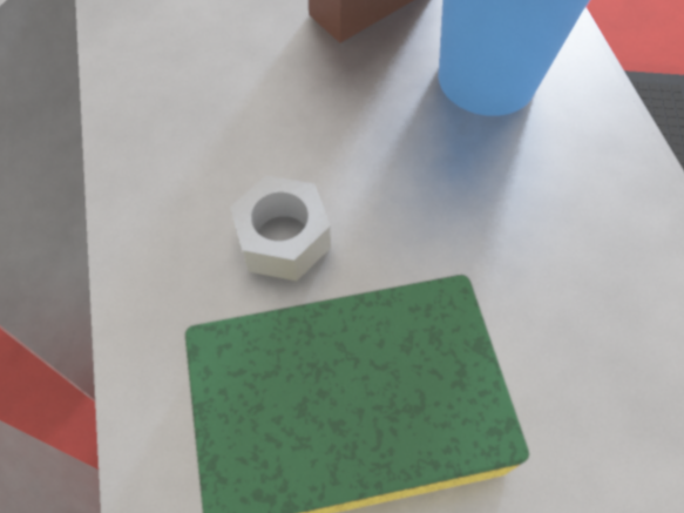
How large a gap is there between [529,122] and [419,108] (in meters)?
0.06

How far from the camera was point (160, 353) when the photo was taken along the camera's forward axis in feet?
0.85

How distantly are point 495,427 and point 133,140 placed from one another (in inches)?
8.55

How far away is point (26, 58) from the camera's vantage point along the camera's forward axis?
1.278ft

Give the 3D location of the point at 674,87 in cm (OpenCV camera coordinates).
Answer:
(56.9, -29.0, 108.8)

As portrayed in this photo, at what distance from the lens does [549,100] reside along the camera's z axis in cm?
32.6

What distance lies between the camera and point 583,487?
23.8 cm

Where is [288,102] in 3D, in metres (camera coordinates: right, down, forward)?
(-0.028, -0.079, 0.324)

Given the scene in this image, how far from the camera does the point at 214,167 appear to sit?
0.998 ft

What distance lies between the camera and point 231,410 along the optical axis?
219mm

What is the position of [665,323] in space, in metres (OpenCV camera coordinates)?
(0.137, 0.028, 0.269)

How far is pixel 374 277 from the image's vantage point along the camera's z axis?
278 mm

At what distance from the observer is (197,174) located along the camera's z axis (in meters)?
0.30

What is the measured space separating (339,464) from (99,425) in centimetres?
10.1

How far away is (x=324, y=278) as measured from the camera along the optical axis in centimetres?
27.7
